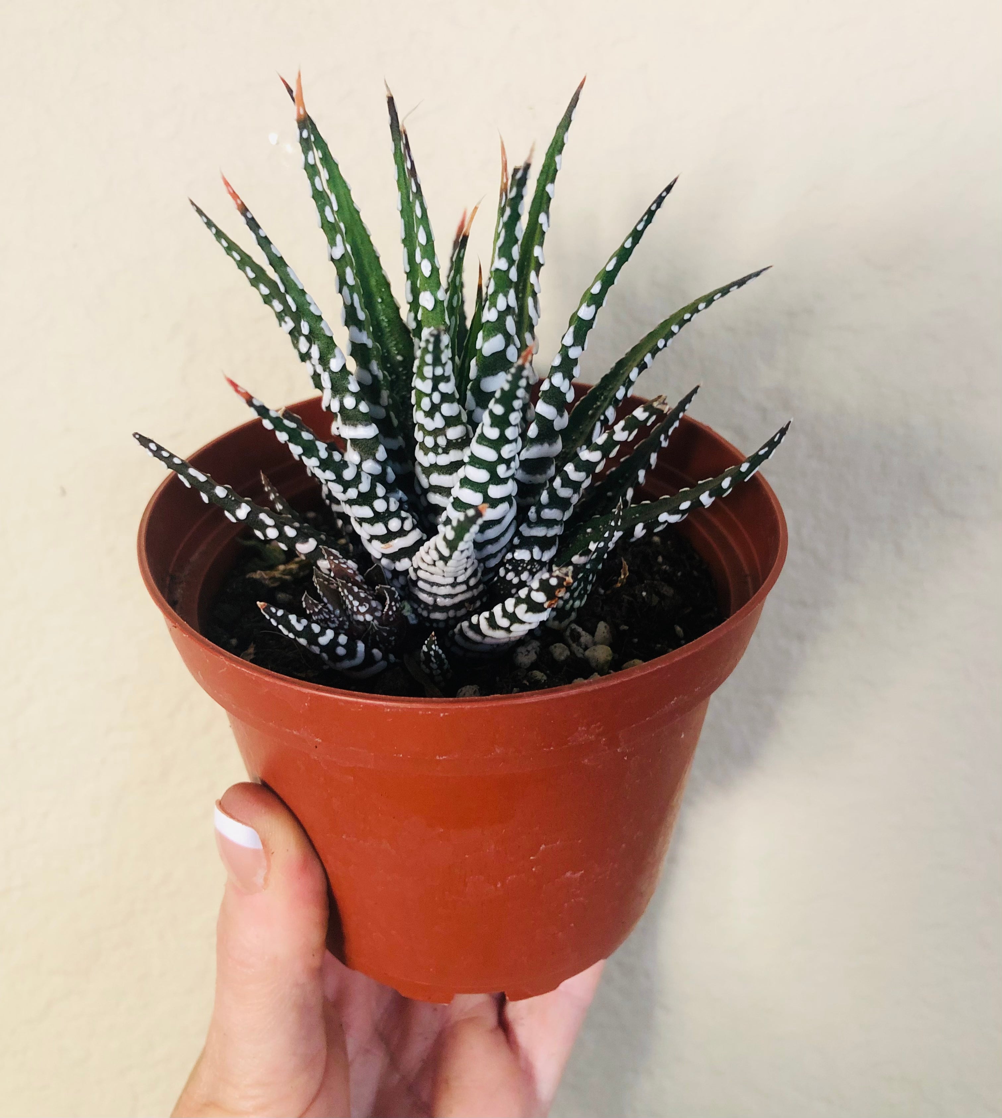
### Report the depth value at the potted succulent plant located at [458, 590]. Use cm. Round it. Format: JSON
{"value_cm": 18}

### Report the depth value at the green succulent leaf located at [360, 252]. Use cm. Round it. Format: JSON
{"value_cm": 17}

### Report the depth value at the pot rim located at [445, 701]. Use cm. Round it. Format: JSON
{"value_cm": 15}

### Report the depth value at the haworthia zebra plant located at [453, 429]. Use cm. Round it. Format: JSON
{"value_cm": 17}

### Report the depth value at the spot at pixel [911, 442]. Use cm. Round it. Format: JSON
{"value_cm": 23}

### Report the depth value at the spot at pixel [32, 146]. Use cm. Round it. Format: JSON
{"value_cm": 23}

